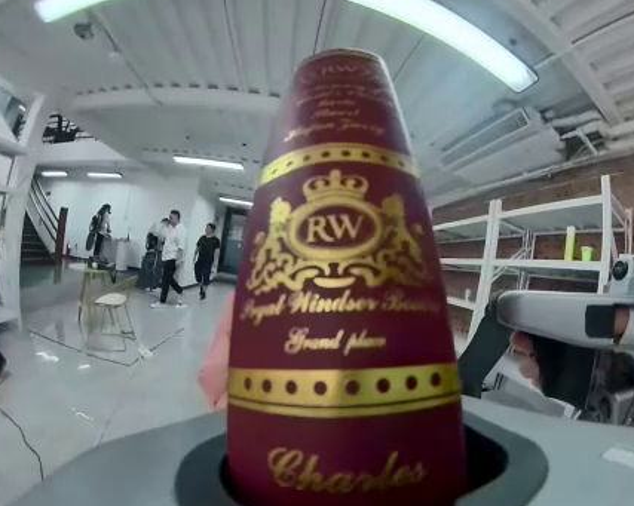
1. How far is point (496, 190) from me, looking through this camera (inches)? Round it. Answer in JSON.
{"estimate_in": 88}
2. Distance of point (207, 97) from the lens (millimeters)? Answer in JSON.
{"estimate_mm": 2235}
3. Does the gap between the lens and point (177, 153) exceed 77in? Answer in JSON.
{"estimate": true}
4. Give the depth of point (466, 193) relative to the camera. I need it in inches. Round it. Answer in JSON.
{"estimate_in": 107}
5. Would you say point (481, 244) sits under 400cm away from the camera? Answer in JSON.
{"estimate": true}
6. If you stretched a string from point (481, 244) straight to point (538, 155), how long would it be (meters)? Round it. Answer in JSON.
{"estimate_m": 1.25}
